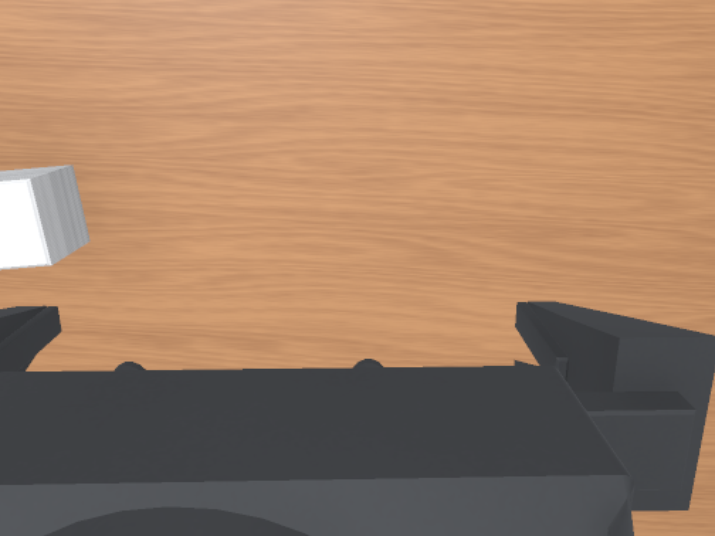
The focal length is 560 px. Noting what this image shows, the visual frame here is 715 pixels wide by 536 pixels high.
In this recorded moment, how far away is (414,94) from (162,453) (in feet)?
0.556

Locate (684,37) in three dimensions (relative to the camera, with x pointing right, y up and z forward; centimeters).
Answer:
(11.8, 8.3, 19.4)

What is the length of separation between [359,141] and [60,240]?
11.3 centimetres

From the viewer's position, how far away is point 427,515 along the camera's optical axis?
2.14 inches

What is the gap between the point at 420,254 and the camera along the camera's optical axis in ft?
0.730

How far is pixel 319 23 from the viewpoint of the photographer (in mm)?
193

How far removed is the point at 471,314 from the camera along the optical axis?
0.759ft

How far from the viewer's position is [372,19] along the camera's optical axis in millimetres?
193

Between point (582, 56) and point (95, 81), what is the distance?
17.7 centimetres

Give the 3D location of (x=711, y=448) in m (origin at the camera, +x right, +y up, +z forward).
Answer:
(0.157, -0.080, 0.253)

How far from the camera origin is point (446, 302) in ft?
0.753

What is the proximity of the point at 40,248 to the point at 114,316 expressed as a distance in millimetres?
50

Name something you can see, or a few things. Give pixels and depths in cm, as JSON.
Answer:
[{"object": "block", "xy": [16, 217], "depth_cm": 18.7}]

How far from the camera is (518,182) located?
0.212 m

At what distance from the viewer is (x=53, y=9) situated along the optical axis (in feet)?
0.632
